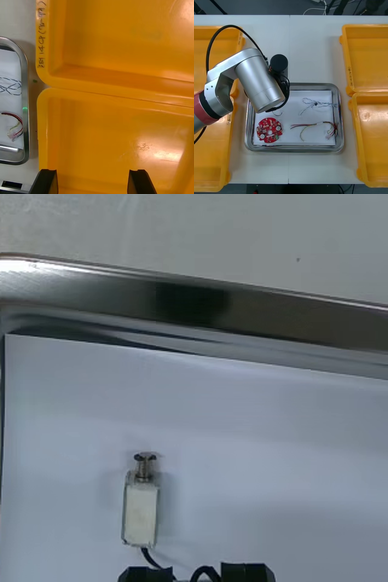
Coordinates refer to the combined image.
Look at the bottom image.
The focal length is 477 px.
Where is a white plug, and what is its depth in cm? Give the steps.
Location: (139, 512)
Opposite edges: (138, 547), (143, 453)
Span in the image = sqrt((143 - 138)^2 + (547 - 453)^2) = 94 px
Real span ≈ 2.8 cm
Depth = focal length * real span / span in the image = 477 * 2.8 / 94 = 14.2 cm
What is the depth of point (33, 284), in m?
0.113
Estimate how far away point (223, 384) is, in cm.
14.8
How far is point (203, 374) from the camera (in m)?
0.147
